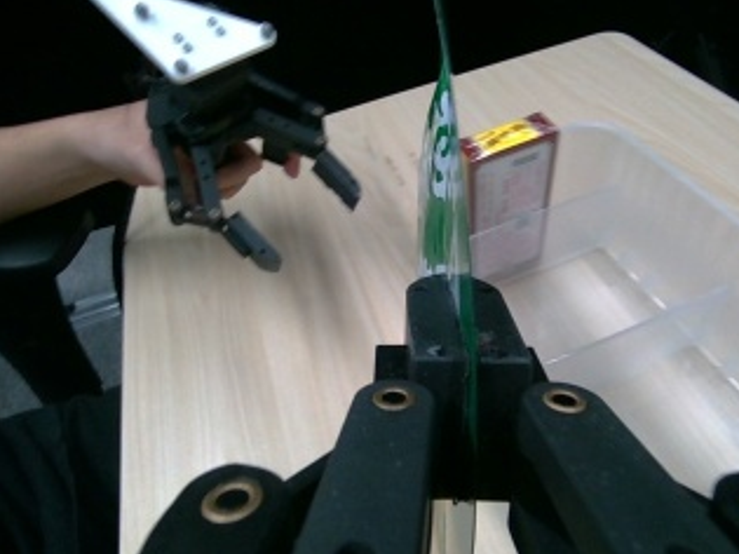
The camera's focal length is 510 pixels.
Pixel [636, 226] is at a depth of 347 mm.
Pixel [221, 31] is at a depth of 281 mm.
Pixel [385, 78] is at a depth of 802 mm.
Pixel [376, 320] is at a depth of 382 mm.
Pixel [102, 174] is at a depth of 400 mm.
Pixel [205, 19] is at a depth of 278 mm.
